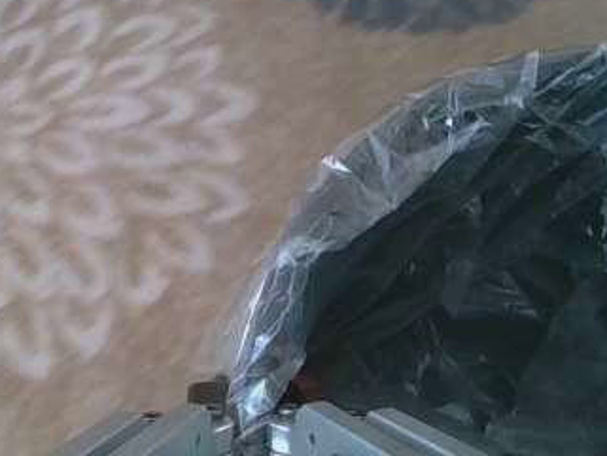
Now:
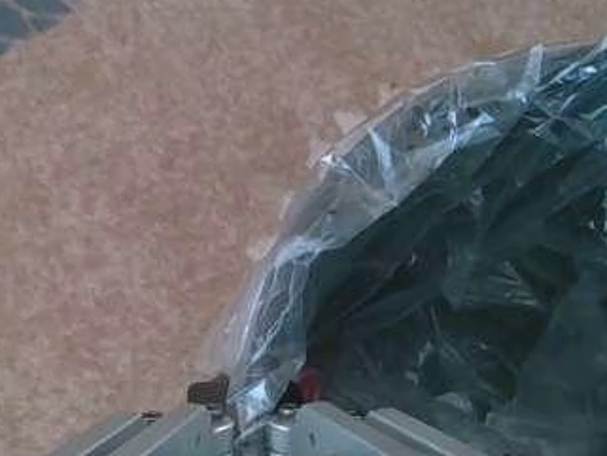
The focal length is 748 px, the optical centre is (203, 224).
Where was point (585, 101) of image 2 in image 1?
moved
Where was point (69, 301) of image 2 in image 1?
hidden
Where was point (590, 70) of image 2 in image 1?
moved
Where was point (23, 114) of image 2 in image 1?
hidden
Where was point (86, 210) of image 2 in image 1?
hidden
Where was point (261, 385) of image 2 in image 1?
moved
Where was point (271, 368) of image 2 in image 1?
moved
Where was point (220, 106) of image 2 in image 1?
out of view
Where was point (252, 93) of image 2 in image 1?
out of view
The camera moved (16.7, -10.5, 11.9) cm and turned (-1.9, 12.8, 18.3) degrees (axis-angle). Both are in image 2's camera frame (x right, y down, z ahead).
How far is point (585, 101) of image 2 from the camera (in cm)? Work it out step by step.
In image 1: it moved, so can't triangulate
Estimated depth ≈ 19.7 cm
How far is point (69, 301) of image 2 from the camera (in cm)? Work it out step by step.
In image 1: hidden, so can't triangulate
Estimated depth ≈ 48.1 cm
